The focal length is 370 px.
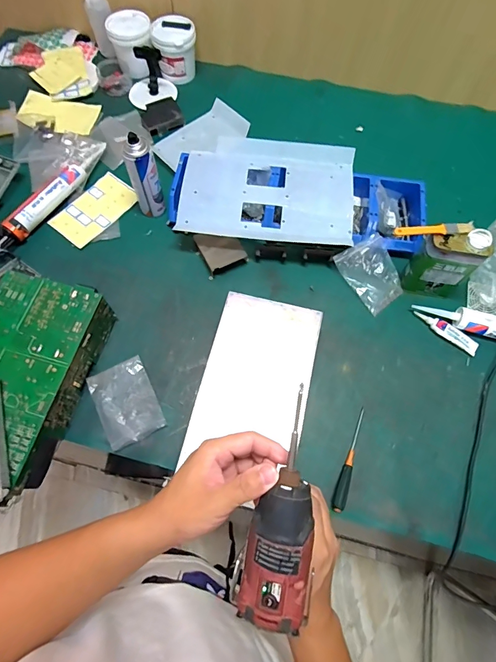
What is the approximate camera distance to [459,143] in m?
1.106

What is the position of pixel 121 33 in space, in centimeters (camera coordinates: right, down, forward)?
(-37.1, -86.9, 109.2)

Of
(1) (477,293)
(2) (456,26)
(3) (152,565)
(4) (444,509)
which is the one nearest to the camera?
(3) (152,565)

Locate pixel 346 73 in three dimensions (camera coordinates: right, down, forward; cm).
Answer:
(30.1, -78.5, 115.1)

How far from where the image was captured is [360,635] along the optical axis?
125.3 centimetres

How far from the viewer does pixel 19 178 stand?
3.263 ft

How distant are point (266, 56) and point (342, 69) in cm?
24.4

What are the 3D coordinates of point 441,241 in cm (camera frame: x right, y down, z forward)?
(38.6, -18.0, 75.7)

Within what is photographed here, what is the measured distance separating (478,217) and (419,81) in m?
0.473

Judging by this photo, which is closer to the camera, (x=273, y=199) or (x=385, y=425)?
(x=385, y=425)

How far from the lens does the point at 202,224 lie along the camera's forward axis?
0.901 m

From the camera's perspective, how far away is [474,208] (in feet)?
3.366

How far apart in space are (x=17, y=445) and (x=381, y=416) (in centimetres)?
69.4

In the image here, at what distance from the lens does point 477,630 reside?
1.268 metres

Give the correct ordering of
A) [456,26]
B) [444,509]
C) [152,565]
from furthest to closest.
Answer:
[456,26]
[444,509]
[152,565]

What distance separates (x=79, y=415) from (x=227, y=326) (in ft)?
1.191

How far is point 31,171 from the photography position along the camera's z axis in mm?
1021

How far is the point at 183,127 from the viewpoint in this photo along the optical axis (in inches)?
43.31

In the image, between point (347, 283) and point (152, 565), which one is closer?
point (152, 565)

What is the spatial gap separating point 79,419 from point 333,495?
53.6 cm

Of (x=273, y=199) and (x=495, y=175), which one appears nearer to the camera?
(x=273, y=199)

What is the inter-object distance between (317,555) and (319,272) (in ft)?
2.232

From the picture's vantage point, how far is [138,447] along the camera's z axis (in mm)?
763
